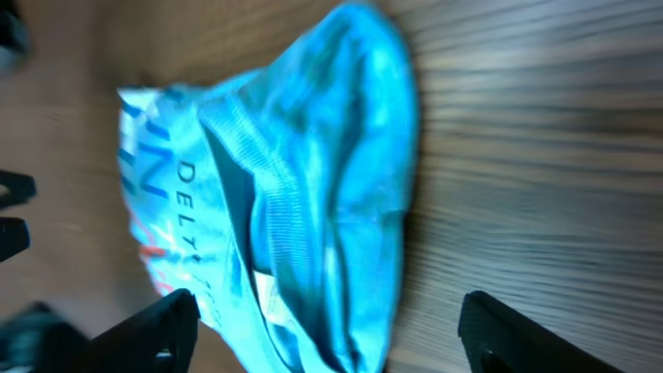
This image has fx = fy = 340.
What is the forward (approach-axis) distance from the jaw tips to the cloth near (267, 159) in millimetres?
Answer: 64 mm
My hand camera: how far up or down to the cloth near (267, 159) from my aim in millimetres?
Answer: up by 21 mm
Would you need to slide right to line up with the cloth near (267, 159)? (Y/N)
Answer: N
